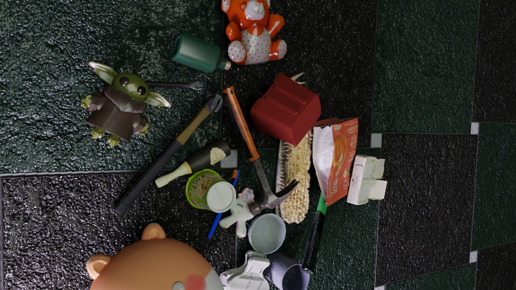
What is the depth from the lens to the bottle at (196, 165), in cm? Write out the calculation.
Edges: (155, 183), (228, 145)
Real size across the view ~ 18.9 cm
Apparent size = sqrt((228 - 155)**2 + (183 - 145)**2) = 82 px
Focal length ~ 370 px
Distance = focal length * real size / apparent size = 370 * 18.9 / 82 = 85.3 cm
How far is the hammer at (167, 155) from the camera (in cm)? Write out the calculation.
Edges: (219, 95), (117, 213)
Real size across the view ~ 34.0 cm
Apparent size = sqrt((219 - 117)**2 + (213 - 95)**2) = 156 px
Distance = focal length * real size / apparent size = 370 * 34.0 / 156 = 80.6 cm
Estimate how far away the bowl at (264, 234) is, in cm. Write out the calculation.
Edges: (267, 213), (267, 254)
Real size across the view ~ 10.7 cm
Apparent size = 254 - 213 = 41 px
Distance = focal length * real size / apparent size = 370 * 10.7 / 41 = 96.6 cm
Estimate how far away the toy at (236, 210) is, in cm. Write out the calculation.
Edges: (248, 187), (224, 229)
Real size across the view ~ 11.9 cm
Apparent size = sqrt((248 - 224)**2 + (229 - 187)**2) = 48 px
Distance = focal length * real size / apparent size = 370 * 11.9 / 48 = 91.7 cm
